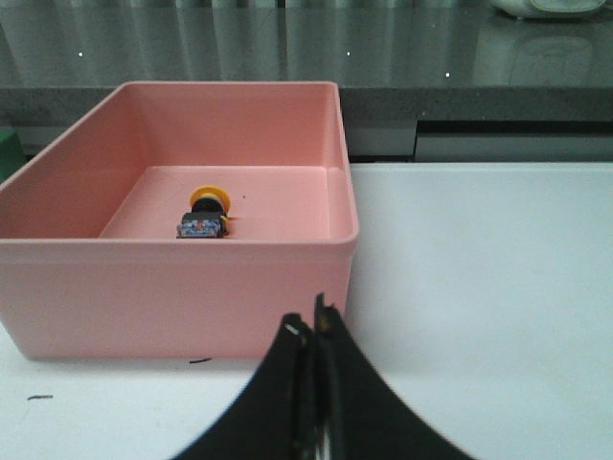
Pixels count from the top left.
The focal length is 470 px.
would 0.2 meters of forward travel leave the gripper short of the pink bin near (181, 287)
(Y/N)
N.
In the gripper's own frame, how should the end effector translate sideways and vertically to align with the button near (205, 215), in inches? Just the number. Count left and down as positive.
(3.6, 2.9)
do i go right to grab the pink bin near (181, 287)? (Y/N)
N.
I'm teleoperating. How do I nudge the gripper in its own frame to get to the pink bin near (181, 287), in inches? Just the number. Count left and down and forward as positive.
(3.0, 2.6, 6.0)
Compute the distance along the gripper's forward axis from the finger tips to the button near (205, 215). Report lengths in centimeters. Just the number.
29.5
